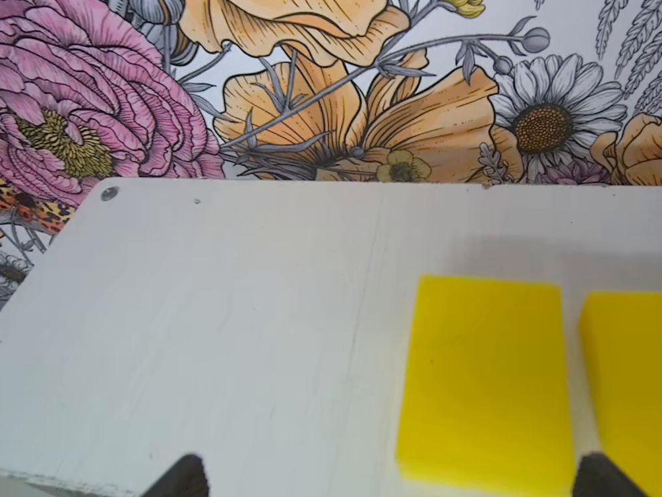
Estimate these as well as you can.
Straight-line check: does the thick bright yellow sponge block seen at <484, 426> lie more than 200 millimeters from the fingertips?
no

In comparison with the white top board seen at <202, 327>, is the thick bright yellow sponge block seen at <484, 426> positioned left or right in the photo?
right

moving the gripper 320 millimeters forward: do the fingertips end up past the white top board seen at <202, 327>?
yes

